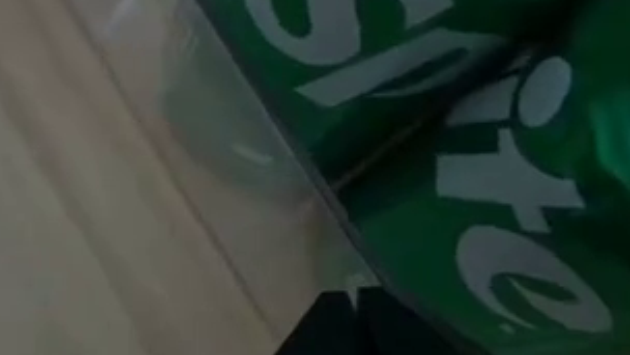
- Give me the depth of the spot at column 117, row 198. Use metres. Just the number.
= 0.184
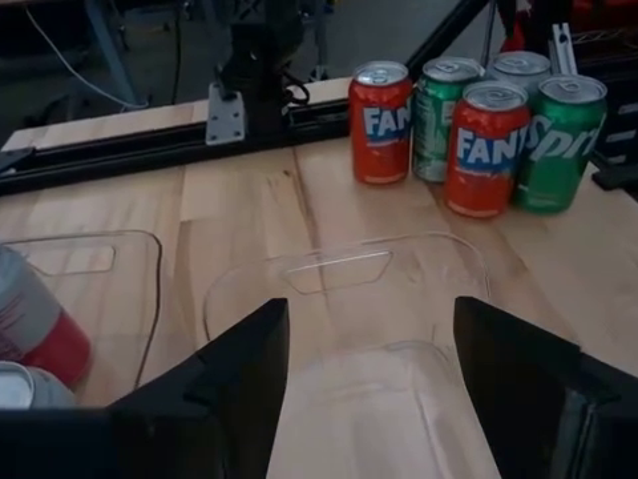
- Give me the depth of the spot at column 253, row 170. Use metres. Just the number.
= 0.541
